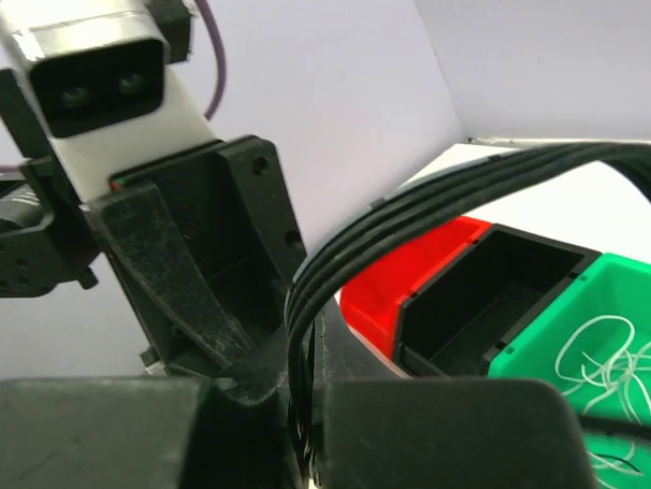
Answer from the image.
Prompt: In the actual world, the spot at pixel x=379, y=335 is how far from the spot at pixel x=20, y=284?
A. 67.3 centimeters B. 137.3 centimeters C. 33.0 centimeters D. 280.1 centimeters
Response: C. 33.0 centimeters

Prompt: Please report the distance between the lens and the spot at pixel x=477, y=77.
A. 74.8 centimeters B. 109.5 centimeters
Response: A. 74.8 centimeters

Prompt: What's the depth to the spot at pixel x=610, y=199?
A. 26.6 centimeters B. 50.6 centimeters
Response: B. 50.6 centimeters

Prompt: Tell me how far into the scene the spot at pixel x=437, y=40 sits, measured from the camera.
A. 76.6 centimeters B. 50.8 centimeters C. 115.6 centimeters
Response: A. 76.6 centimeters

Prompt: Given the spot at pixel x=468, y=34 and the spot at pixel x=124, y=246, return the one farther from the camera.
A. the spot at pixel x=468, y=34 B. the spot at pixel x=124, y=246
Response: A. the spot at pixel x=468, y=34

Prompt: How far would I have to move to get from the spot at pixel x=610, y=199 to the spot at pixel x=468, y=34 in a straight line?
A. 21.2 centimeters B. 37.1 centimeters
Response: B. 37.1 centimeters

Prompt: Distance of the spot at pixel x=437, y=40 relative to the spot at pixel x=124, y=246?
A. 42.4 centimeters B. 77.2 centimeters C. 23.2 centimeters
Response: B. 77.2 centimeters

